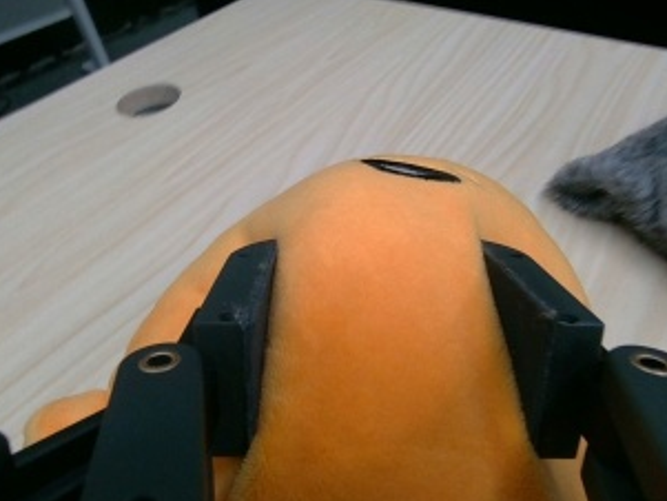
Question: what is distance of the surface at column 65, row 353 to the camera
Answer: 217 millimetres

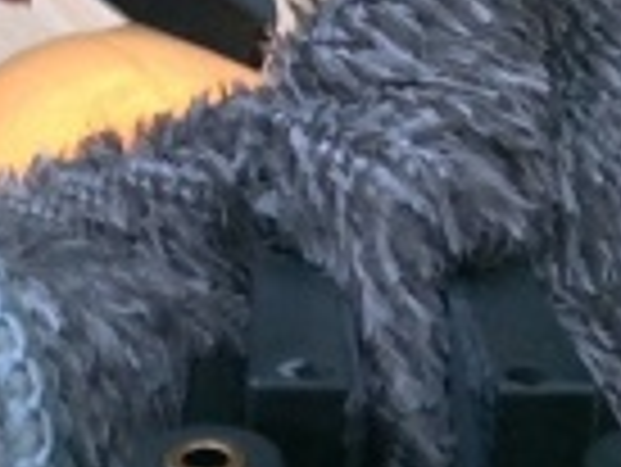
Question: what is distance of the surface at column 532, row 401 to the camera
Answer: 72 millimetres

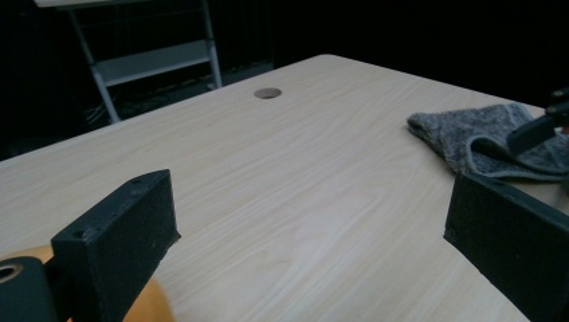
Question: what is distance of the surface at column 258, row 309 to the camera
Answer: 210 millimetres

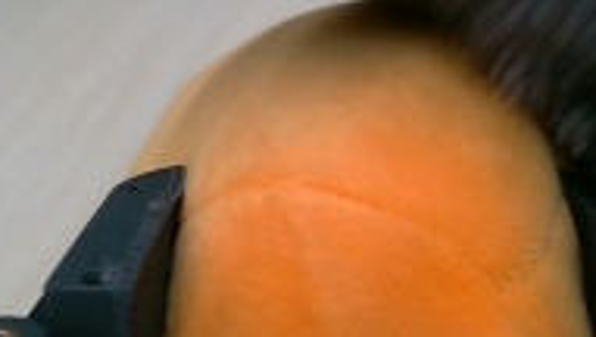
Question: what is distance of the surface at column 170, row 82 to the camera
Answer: 345 millimetres

